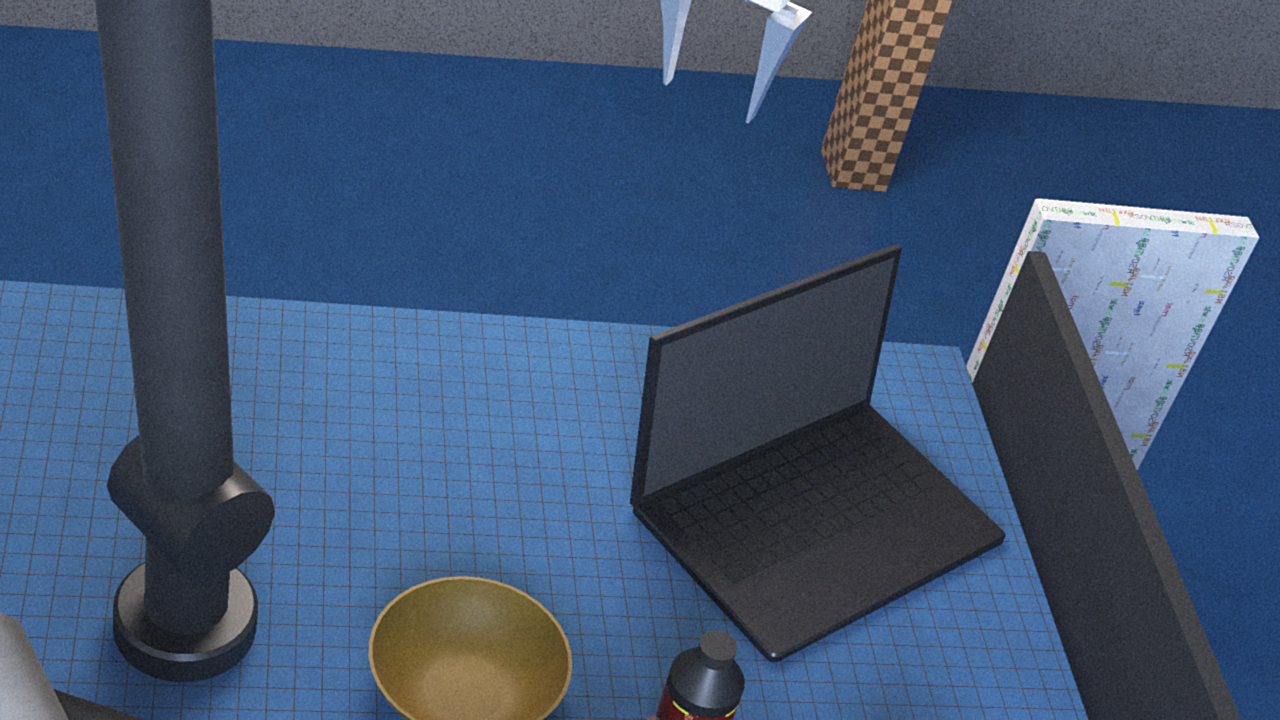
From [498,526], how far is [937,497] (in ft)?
1.431

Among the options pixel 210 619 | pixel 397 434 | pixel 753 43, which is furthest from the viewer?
pixel 753 43

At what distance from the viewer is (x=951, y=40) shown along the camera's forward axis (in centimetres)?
400.2

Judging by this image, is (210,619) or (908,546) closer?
(210,619)

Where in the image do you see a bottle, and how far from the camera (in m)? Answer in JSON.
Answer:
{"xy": [703, 681], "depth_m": 1.481}

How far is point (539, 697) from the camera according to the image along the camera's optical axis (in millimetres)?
1552

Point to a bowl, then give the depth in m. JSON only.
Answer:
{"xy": [469, 653], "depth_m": 1.590}

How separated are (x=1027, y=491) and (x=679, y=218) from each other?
1711mm

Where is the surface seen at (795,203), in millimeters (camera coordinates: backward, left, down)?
(-3662, -303, -305)

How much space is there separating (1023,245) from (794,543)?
2.824ft

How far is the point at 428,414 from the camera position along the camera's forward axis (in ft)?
5.899

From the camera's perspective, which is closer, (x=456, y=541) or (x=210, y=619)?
(x=210, y=619)

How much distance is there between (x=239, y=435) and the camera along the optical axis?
5.678ft

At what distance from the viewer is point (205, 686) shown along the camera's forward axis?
1.519 meters

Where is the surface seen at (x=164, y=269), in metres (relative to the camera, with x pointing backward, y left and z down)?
(-1.233, 0.312, -0.059)

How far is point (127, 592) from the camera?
153.0cm

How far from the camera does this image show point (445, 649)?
5.207ft

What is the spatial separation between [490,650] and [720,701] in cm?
22.1

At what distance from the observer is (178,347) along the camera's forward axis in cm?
128.7
